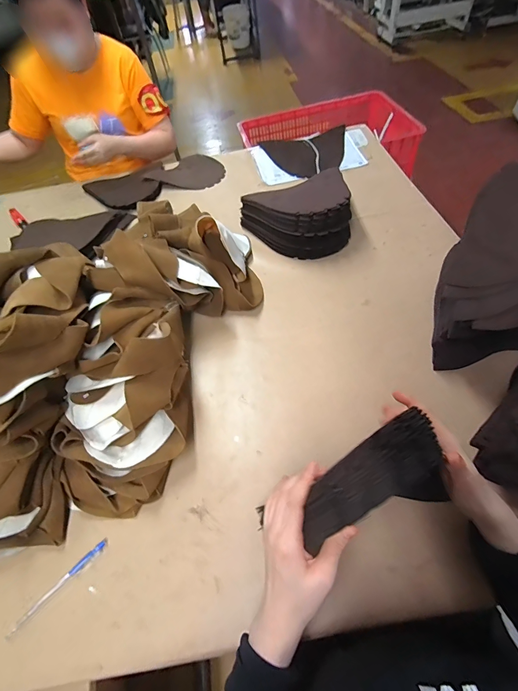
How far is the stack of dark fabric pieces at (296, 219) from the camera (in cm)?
75.5
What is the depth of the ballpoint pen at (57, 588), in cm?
44.0
